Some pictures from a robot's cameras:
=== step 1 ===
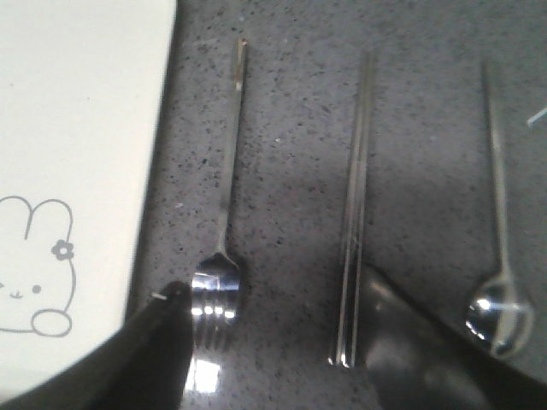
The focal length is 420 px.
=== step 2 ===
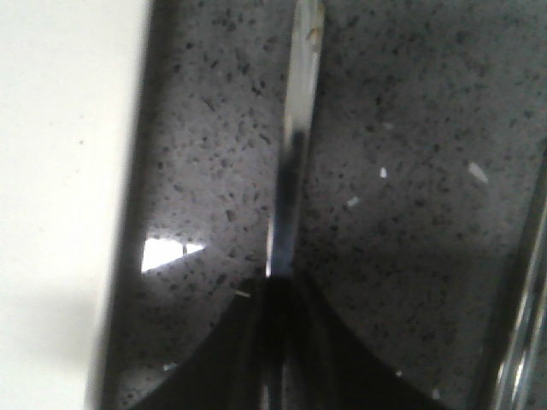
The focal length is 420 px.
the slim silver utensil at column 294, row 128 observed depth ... 12.2cm.
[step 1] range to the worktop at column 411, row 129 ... 26.7cm.
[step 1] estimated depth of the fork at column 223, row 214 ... 24.5cm.
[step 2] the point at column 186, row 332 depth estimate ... 12.6cm.
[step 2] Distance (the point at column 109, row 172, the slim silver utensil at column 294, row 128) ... 5.4cm.
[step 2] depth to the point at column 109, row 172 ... 11.9cm.
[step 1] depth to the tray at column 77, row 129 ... 25.0cm.
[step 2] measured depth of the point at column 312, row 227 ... 12.5cm.
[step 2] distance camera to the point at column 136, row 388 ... 12.6cm.
